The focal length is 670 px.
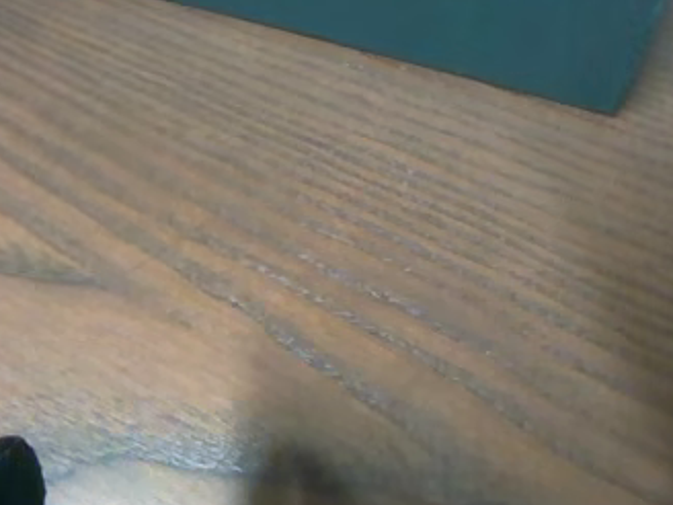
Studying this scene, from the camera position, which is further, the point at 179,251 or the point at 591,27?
the point at 179,251

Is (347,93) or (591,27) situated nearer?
(591,27)

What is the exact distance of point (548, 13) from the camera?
15.3 cm

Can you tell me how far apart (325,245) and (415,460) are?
5.8 cm

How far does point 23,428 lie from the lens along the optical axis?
0.157 metres

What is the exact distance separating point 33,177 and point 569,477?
0.523ft

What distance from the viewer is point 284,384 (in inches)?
6.14

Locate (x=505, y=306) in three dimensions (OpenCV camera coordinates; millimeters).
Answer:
(41, 13, 160)

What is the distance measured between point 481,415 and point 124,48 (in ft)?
0.506

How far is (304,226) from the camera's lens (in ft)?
0.574

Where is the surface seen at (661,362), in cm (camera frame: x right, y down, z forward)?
(7.5, 2.5, 15.1)

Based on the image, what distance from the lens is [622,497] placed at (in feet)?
0.453

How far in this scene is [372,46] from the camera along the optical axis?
191mm

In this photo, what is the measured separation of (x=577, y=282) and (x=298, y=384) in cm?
7.2

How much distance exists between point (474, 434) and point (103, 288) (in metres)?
0.098

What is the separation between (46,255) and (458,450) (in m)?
0.116

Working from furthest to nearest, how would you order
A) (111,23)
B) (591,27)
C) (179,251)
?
(111,23) > (179,251) > (591,27)

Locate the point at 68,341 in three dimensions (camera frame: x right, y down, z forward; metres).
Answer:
(-0.066, 0.022, 0.166)

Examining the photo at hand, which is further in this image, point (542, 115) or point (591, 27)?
point (542, 115)

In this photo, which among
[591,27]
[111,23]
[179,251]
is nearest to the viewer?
[591,27]

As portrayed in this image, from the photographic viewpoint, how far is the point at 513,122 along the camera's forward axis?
185 millimetres

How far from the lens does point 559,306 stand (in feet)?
0.521

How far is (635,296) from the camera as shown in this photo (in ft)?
0.519
